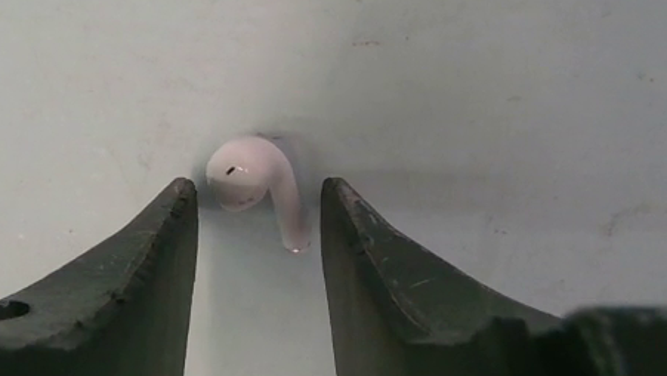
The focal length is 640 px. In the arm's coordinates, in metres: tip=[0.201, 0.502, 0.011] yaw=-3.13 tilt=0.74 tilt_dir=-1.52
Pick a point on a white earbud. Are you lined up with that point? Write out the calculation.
White earbud: at (246, 169)
Where the gripper would land if lowered vertically: (255, 191)
Gap right in the picture ≈ -0.001 m
Gap up in the picture ≈ 0.006 m
Picture right, in the arm's axes = (cos(yaw), sin(yaw)) = (cos(-3.13), sin(-3.13)) = (-1.000, -0.012)
Picture up, in the arm's axes = (-sin(yaw), cos(yaw)) = (0.012, -1.000)
Move = gap right * picture right + gap up * picture up = -0.001 * (-1.000, -0.012) + 0.006 * (0.012, -1.000) = (0.001, -0.006) m
New position = tip + move = (0.201, 0.502) + (0.001, -0.006) = (0.202, 0.496) m
Length of the move = sqrt(0.001^2 + (-0.006)^2) = 0.006 m
Lined up (within 0.02 m)? 0.006 < 0.02, so yes
